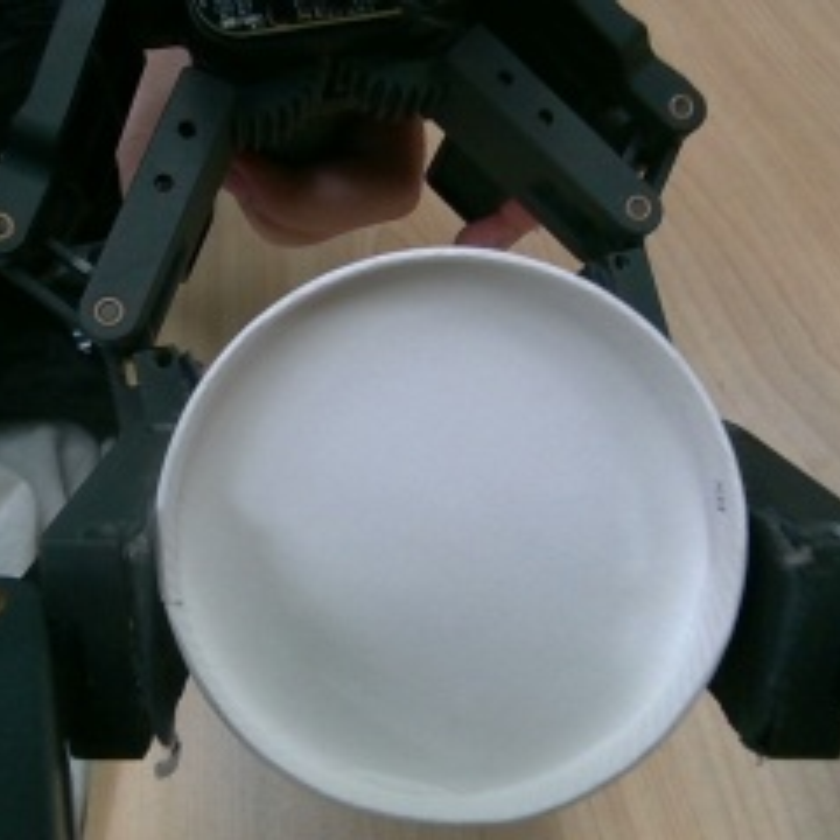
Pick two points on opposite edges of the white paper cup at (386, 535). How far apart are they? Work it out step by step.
Actual size: about 5.7 cm
Edges: (162, 535), (743, 535)
Size in the image = 743 - 162 = 581 px
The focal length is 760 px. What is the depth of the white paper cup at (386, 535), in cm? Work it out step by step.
Depth = focal length * actual size / size in the image = 760 * 5.7 / 581 = 7.5 cm
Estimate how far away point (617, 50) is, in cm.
14.1
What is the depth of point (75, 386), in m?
0.355
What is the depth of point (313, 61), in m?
0.137
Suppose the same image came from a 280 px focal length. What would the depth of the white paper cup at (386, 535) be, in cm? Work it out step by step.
Depth = focal length * actual size / size in the image = 280 * 5.7 / 581 = 2.7 cm
